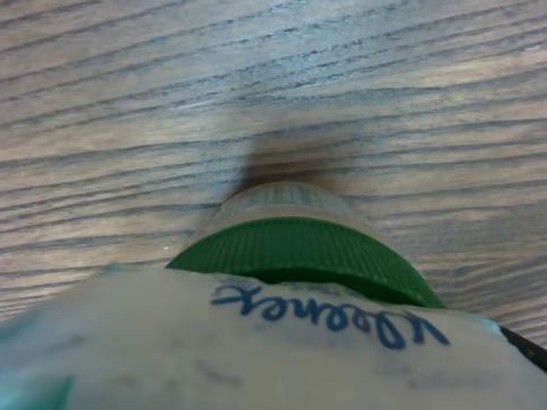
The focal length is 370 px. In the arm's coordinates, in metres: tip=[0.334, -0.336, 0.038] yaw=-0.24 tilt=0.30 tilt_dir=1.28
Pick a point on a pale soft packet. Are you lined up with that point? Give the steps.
Pale soft packet: pixel (259, 365)
Spot straight below the gripper: (278, 278)
Offset right in the image ≈ -0.004 m
Offset up in the image ≈ 0.019 m, after correcting for the viewing angle (in raw pixels, the point is below the landing spot)
Image right, in the arm's axes = (cos(yaw), sin(yaw)) = (cos(-0.24), sin(-0.24)) = (0.971, -0.238)
Image up, in the arm's axes = (-sin(yaw), cos(yaw)) = (0.238, 0.971)
Move = offset right · image right + offset up · image up = -0.004 · (0.971, -0.238) + 0.019 · (0.238, 0.971) = (0.001, 0.019) m
Target = tip + move = (0.334, -0.336) + (0.001, 0.019) = (0.335, -0.317) m
Length of the move = √(0.001² + 0.019²) = 0.019 m
Lined up (within 0.02 m)? 0.019 < 0.02, so yes
